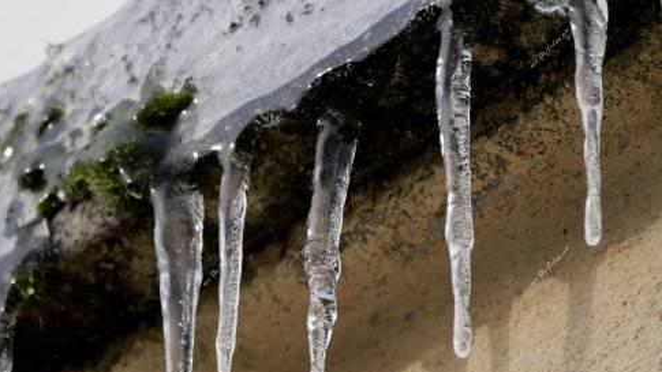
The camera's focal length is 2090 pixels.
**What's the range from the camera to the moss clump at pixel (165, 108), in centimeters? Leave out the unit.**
97.2

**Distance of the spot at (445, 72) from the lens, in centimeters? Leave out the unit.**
87.6

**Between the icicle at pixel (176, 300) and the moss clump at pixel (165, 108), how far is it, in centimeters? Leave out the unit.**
9.1

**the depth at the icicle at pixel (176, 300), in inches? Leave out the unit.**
37.6

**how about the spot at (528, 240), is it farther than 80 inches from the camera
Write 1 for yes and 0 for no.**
0

